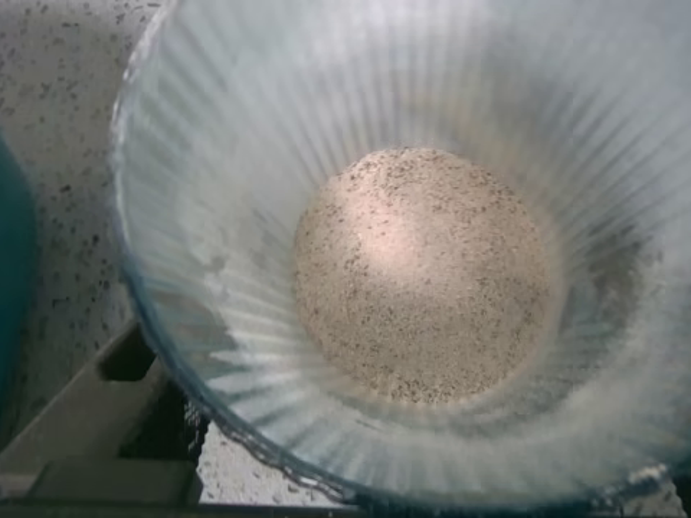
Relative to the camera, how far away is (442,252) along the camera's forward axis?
0.141m

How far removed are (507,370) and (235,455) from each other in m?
0.089

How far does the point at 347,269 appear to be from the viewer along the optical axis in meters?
0.142

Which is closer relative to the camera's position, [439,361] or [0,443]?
[439,361]

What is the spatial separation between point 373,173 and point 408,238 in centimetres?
2.4

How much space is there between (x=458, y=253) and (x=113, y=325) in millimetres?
119

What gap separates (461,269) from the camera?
0.458ft

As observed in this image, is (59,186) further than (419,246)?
Yes

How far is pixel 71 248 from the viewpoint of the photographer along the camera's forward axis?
17.6 centimetres

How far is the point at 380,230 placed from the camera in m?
0.144

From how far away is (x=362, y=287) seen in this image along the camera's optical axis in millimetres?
141

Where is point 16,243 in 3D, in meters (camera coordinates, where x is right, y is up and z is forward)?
(-0.100, 0.005, 0.151)

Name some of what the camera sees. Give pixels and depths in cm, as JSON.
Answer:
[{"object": "cup", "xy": [475, 246], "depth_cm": 14.1}]

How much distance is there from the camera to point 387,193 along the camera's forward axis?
0.147m

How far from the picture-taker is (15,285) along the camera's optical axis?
0.505 feet

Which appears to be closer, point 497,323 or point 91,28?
point 497,323

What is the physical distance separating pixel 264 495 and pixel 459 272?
0.301 ft

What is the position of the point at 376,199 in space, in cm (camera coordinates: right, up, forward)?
(1.0, 1.9, 14.6)
